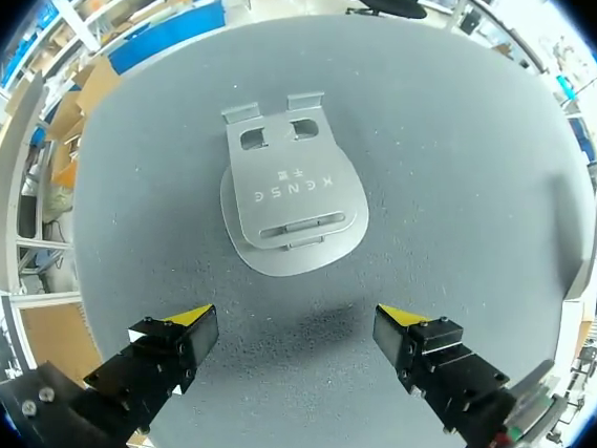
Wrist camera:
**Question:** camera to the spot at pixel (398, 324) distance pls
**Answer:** The camera is 3.1 inches from the spot at pixel (398, 324).

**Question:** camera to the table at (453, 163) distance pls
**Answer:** The camera is 5.6 inches from the table at (453, 163).

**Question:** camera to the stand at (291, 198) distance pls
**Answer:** The camera is 4.3 inches from the stand at (291, 198).

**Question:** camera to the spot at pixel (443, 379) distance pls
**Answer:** The camera is 1.7 inches from the spot at pixel (443, 379).

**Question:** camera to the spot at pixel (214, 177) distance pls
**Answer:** The camera is 5.3 inches from the spot at pixel (214, 177).

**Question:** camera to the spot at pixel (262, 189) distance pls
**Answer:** The camera is 4.4 inches from the spot at pixel (262, 189).

